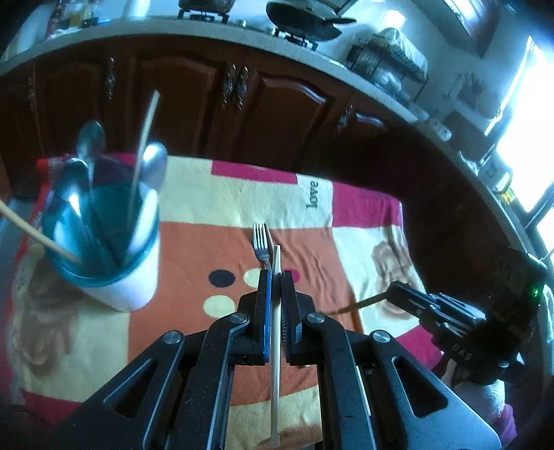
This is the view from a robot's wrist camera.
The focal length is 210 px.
Point [387, 245] nearer to the lens than point [426, 236]?
Answer: Yep.
how far apart point [426, 236] and point [293, 88]
Answer: 77.2 cm.
Which is closer to where the photo was taken from, point [293, 88] or point [230, 157]?
Answer: Point [293, 88].
Compute the depth of point [246, 45] in camera coordinates.
Answer: 43.8 cm.
